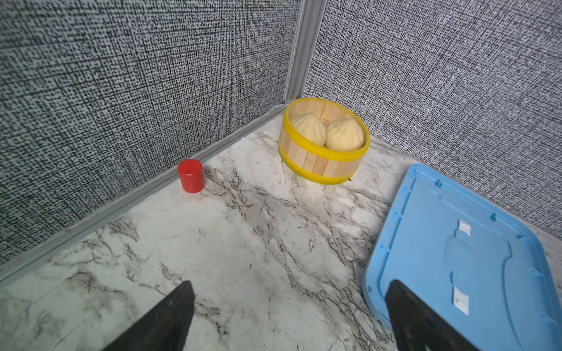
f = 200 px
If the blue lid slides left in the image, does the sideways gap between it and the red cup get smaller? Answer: yes
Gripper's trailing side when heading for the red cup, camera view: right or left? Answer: right
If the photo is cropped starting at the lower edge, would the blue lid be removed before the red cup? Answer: yes
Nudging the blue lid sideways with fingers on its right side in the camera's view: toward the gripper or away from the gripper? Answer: toward the gripper
